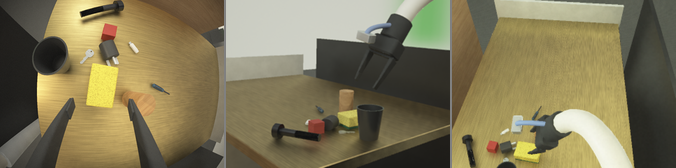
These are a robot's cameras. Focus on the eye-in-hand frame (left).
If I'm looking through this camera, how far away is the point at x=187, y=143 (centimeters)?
It's about 34.1 cm away.
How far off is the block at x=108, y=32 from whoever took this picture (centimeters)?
That's 21.6 cm.
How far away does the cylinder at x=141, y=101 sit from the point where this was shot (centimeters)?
17.7 cm.
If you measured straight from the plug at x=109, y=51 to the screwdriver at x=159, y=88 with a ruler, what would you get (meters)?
That's roughly 0.177 m.
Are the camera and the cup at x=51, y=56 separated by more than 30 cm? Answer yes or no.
no
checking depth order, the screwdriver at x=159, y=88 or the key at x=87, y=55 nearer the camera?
The key is the nearer one.
